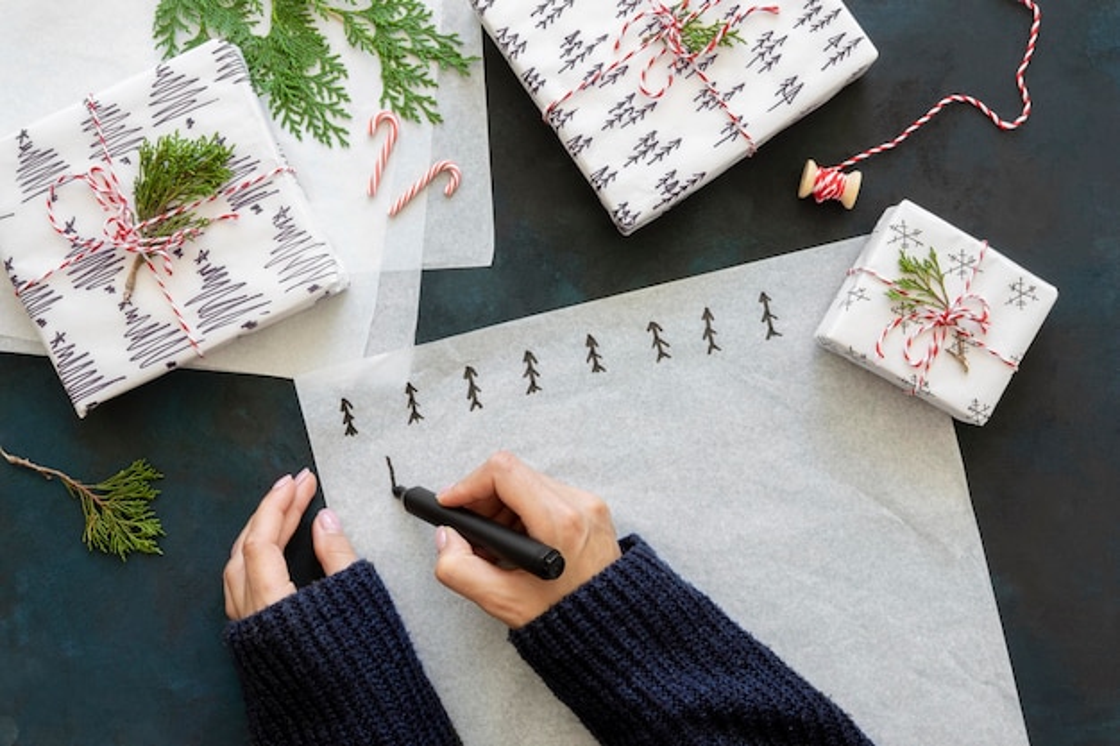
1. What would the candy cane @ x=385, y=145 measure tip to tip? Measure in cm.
I make the candy cane @ x=385, y=145 about 6.1 cm.
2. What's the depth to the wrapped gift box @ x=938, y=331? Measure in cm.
Somewhere near 120.1 cm.
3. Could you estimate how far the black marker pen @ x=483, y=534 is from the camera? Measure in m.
It's roughly 1.153 m from the lens.
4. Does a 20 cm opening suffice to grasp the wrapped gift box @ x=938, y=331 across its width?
Yes.
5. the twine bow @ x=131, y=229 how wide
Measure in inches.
5.1 in or so.
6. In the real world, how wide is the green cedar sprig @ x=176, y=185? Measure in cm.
Just about 6.0 cm.
